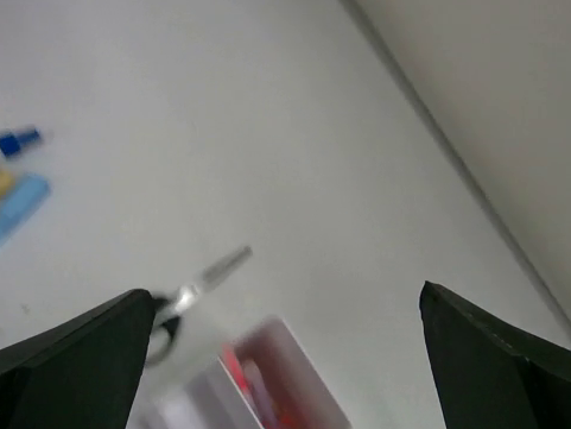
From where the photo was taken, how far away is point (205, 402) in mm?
396

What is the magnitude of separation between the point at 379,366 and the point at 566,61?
13.29 inches

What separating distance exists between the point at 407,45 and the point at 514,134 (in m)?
0.192

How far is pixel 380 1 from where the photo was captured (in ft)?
2.078

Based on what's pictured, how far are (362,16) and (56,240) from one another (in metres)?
0.493

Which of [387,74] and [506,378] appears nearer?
[506,378]

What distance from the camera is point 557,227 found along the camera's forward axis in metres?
0.499

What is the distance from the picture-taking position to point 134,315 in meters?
0.133

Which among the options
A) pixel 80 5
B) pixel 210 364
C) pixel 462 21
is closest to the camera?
pixel 210 364

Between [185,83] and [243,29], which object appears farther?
[243,29]

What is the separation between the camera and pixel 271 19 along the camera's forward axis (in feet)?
2.054

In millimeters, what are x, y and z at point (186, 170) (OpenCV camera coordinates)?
(-105, -46, 507)

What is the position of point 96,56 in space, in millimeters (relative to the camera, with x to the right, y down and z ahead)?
(-215, -180, 549)

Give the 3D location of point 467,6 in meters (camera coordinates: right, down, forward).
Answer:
(0.197, -0.225, 0.509)

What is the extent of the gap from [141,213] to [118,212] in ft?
0.074

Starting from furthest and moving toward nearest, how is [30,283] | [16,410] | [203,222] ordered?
[203,222] > [30,283] > [16,410]

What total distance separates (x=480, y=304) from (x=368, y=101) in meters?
0.281

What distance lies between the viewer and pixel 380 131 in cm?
58.0

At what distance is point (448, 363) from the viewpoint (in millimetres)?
120

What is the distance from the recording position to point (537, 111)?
0.474 m

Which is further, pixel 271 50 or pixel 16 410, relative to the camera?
pixel 271 50

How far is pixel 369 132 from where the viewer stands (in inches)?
22.66

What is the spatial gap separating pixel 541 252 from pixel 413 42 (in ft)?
0.999
